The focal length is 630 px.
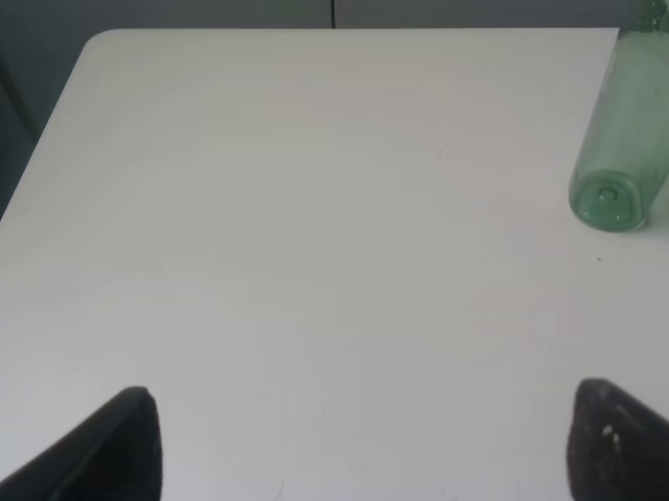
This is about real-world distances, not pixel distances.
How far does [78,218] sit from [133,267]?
71 millimetres

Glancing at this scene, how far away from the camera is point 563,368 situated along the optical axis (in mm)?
409

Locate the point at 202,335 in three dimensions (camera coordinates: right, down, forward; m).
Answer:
(-0.088, 0.060, 0.429)

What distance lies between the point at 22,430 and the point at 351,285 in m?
0.228

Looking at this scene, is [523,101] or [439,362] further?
[523,101]

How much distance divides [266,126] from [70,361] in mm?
260

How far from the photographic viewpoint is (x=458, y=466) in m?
0.370

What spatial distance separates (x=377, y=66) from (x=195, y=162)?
0.209 m

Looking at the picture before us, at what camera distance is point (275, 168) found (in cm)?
53.2

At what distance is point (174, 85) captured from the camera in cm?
60.7

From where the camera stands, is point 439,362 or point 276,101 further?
point 276,101

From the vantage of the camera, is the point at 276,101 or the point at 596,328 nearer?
the point at 596,328

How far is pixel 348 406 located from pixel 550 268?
0.182 meters

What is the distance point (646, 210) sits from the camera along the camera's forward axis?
0.481m

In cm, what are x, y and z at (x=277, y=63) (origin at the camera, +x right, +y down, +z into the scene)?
(-5.4, -18.1, 62.6)

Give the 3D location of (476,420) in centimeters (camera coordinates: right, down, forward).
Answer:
(8.7, 10.5, 38.8)

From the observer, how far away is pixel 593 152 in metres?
0.468

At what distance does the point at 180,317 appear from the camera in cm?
43.9

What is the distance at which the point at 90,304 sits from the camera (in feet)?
1.467

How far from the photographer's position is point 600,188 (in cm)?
46.9

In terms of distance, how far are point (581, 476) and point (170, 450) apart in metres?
0.318
